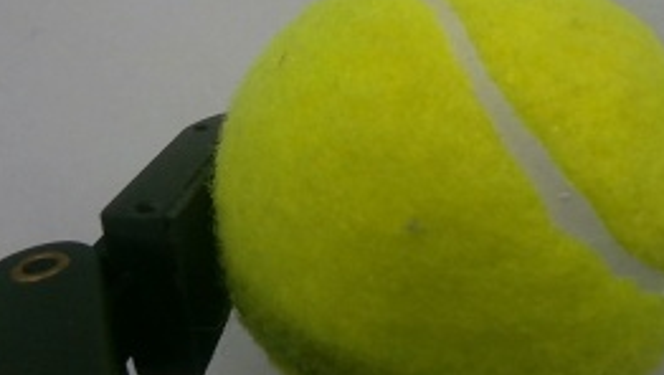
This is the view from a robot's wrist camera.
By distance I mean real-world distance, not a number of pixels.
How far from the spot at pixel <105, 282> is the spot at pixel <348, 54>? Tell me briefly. Just about 0.042 metres.
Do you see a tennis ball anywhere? yes
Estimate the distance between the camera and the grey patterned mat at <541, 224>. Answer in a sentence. I don't see the grey patterned mat anywhere in the frame.
